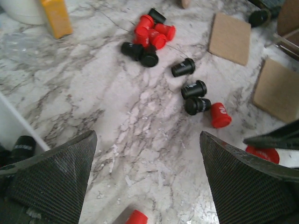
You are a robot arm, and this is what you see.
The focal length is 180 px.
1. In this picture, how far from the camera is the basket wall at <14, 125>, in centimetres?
about 29.4 centimetres
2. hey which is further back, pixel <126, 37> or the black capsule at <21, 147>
pixel <126, 37>
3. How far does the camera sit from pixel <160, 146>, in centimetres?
about 32.6 centimetres
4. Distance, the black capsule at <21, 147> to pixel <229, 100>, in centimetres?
about 38.7 centimetres
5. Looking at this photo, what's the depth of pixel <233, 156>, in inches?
about 3.6 inches
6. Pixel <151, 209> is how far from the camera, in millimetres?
about 282 millimetres
